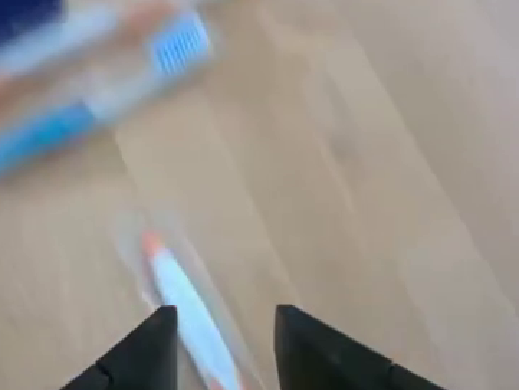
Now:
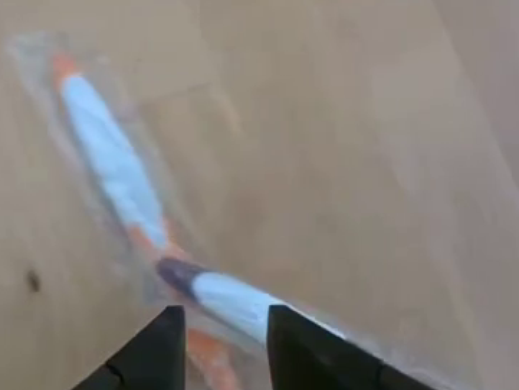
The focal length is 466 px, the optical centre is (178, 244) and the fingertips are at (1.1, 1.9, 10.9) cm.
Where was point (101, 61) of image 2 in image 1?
[180, 235]
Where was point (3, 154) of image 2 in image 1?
[101, 311]
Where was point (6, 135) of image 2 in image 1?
[103, 296]
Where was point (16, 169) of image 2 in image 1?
[111, 323]
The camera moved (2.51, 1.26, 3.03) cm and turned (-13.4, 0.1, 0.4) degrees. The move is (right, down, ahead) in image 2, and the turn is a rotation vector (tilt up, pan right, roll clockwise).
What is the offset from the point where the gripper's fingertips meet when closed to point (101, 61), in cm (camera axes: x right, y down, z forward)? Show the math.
In image 1: (180, 235)
Lens distortion: small
With the camera's turn undone = (180, 235) rotated by (13.4, -0.1, -0.4) degrees = (179, 123)
Parallax in x = 179 - 101 = 78 px
Pixels from centre = 179 - 178 = 1 px
Depth = (focal length * move right - pixels from centre * move ahead) / parallax = (466 * 2.51 - 1 * 3.03) / 78 = (1169.66 - 3.03) / 78 = 1166.63 / 78 = 15.0 cm
Right of the camera = (x - centre x) * depth / focal length = (101 - 178) * 15.0 / 466 = -2.5 cm
Down from the camera = (y - centre y) * depth / focal length = (61 - 244) * 15.0 / 466 = -5.9 cm
Offset = (right, down, depth) - fingertips = (-2.5, -5.9, 15.0) - (1.1, 1.9, 10.9) = (-3.6, -7.8, 4.1) cm
Between the fingers? no
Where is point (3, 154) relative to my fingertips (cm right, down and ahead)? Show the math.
In image 1: (101, 311)
Lens distortion: small
With the camera's turn undone = (101, 311) rotated by (13.4, -0.1, -0.4) degrees = (101, 202)
Parallax in x = 101 - 3 = 98 px
Pixels from centre = 101 - 178 = -77 px
Depth = (focal length * move right - pixels from centre * move ahead) / parallax = (466 * 2.51 - (-77) * 3.03) / 98 = (1169.66 - (-233.31)) / 98 = 1402.97 / 98 = 14.3 cm
Right of the camera = (x - centre x) * depth / focal length = (3 - 178) * 14.3 / 466 = -5.4 cm
Down from the camera = (y - centre y) * depth / focal length = (154 - 244) * 14.3 / 466 = -2.8 cm
Offset = (right, down, depth) - fingertips = (-5.4, -2.8, 14.3) - (1.1, 1.9, 10.9) = (-6.5, -4.7, 3.4) cm
Between the fingers? no
